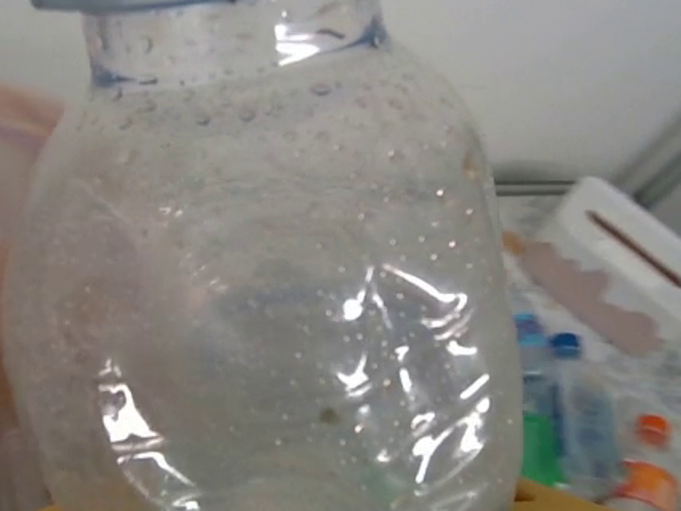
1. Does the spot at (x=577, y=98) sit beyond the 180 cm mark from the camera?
Nope.
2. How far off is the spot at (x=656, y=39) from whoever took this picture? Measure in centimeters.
~75.2 cm.
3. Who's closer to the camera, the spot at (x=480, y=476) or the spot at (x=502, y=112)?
The spot at (x=480, y=476).
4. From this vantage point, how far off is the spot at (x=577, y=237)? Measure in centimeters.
~69.6 cm.
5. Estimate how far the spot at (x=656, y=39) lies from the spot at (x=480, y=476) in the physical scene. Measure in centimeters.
~82.2 cm.
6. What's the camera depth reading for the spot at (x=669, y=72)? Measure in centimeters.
~81.8 cm.
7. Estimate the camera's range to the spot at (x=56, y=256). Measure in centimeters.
~6.3 cm.
